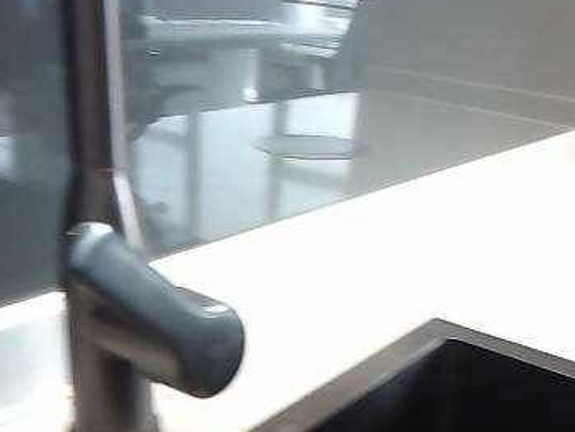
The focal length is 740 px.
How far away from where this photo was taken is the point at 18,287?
0.41 m

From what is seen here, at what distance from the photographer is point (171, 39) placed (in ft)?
1.54

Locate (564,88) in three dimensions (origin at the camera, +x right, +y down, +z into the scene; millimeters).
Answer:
(388, -178, 1034)

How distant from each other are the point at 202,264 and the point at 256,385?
99 mm

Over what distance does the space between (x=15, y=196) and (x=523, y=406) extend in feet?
1.11

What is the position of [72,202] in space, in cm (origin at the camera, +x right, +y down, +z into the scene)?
(-9.7, -0.5, 34.1)

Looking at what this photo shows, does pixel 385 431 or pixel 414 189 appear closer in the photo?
pixel 385 431

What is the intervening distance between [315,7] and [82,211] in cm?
30.9

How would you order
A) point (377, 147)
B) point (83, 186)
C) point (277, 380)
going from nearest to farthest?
point (83, 186) → point (277, 380) → point (377, 147)

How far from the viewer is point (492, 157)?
88.1 centimetres

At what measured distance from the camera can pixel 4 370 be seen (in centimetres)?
39.0

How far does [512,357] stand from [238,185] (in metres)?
0.23

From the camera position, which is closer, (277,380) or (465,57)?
(277,380)

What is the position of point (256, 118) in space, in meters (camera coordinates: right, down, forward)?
(-0.022, -0.071, 0.550)

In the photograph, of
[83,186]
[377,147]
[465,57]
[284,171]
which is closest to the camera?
[83,186]

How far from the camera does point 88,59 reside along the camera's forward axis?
323 millimetres

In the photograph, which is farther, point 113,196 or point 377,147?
point 377,147

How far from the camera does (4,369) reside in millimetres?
389

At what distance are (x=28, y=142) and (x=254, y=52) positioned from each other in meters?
0.19

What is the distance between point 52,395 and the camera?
0.41m

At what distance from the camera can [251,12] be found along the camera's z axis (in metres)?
0.52

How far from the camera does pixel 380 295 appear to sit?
587 millimetres

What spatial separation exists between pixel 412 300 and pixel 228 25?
0.820ft
